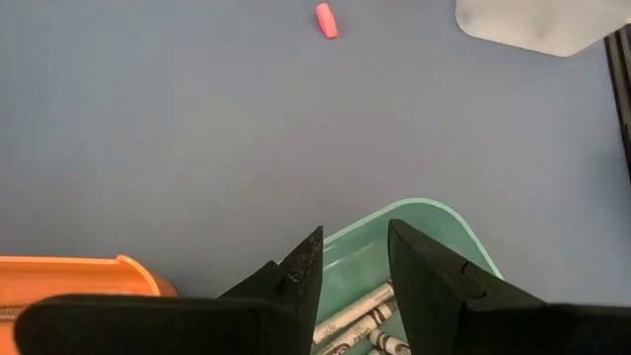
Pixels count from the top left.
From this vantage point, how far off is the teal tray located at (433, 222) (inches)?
6.5
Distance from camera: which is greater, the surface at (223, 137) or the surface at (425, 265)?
surface at (223, 137)
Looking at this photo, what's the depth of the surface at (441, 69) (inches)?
10.1
